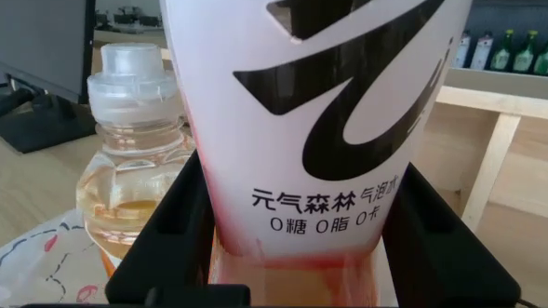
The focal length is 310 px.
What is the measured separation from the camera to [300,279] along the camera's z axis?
89 millimetres

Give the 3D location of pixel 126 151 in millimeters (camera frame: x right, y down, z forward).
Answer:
(-65, -1, 134)

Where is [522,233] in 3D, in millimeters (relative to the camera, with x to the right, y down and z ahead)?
(326, 104, 397)

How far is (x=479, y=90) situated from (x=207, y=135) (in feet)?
1.090

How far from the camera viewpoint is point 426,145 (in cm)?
43.4

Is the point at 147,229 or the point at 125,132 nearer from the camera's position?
the point at 147,229

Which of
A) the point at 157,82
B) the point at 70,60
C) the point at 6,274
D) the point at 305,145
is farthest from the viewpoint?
the point at 70,60

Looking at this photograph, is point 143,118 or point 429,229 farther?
point 143,118

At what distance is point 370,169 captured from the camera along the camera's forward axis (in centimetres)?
6.9

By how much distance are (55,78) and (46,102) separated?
11.37 inches

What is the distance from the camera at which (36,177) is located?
47.4 cm

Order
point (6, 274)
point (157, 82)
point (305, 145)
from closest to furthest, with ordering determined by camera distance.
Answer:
1. point (305, 145)
2. point (157, 82)
3. point (6, 274)

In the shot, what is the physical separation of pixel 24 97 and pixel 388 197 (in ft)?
3.213

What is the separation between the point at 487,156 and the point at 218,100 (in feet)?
1.231

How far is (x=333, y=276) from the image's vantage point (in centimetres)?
9.1

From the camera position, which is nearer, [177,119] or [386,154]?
[386,154]

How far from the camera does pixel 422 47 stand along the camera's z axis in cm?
5.5

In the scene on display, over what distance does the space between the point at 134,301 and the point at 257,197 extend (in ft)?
0.111

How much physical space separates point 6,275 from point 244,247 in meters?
0.198

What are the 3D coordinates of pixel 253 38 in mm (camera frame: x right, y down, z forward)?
(-3, -19, 51)

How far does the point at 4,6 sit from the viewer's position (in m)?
0.641

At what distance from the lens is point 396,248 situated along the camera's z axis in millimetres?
91

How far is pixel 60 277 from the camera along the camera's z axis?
22.1cm
